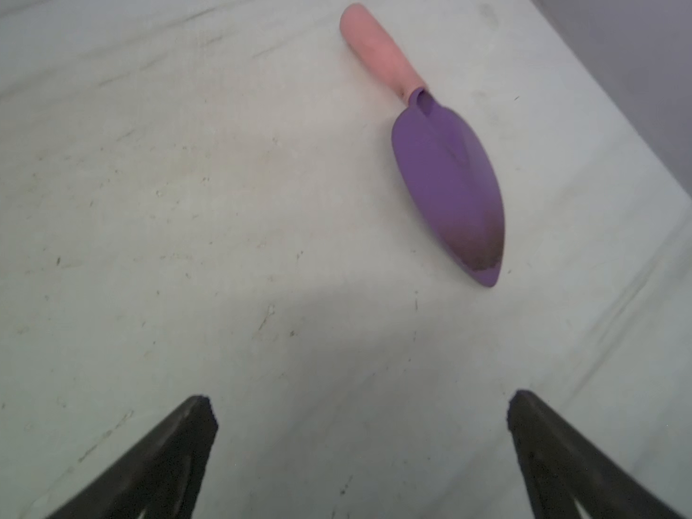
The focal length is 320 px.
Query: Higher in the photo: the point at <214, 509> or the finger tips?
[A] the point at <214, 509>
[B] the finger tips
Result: [B]
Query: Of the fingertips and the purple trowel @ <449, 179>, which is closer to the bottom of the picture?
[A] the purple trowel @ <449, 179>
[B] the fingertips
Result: [B]
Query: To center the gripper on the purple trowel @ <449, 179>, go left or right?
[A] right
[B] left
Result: [A]
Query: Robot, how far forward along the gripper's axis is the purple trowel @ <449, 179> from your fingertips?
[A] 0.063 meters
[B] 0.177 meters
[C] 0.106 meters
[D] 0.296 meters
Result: [C]
